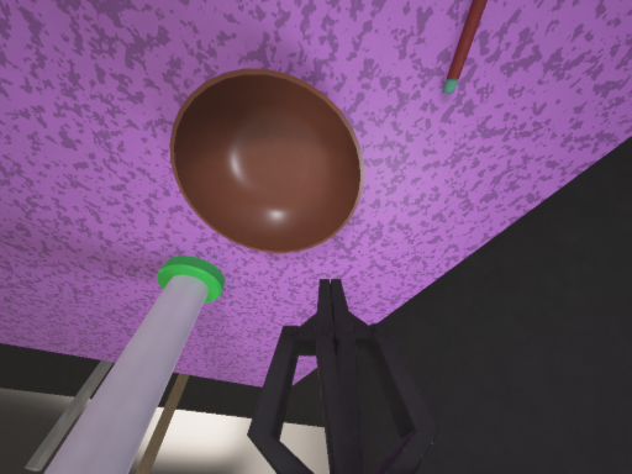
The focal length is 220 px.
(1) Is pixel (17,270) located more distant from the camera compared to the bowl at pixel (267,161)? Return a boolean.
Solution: true
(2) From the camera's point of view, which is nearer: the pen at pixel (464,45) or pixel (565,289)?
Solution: pen at pixel (464,45)
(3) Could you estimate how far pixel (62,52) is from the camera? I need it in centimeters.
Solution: 16.9
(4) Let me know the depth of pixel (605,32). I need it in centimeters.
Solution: 16.1
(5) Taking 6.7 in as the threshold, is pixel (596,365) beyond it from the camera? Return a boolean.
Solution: true
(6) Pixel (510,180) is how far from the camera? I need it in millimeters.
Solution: 235
